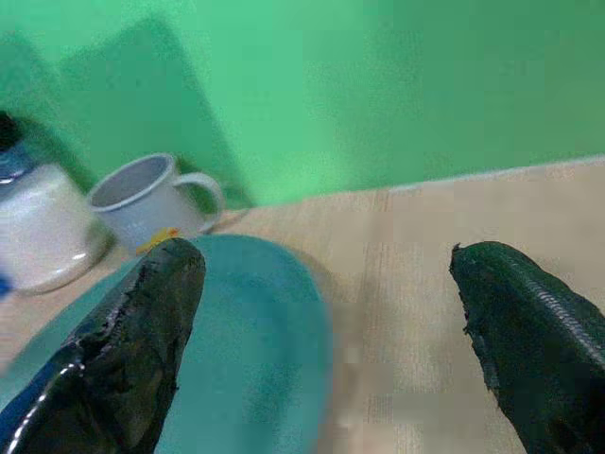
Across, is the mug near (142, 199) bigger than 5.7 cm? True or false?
True.
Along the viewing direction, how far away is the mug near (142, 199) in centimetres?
31.8
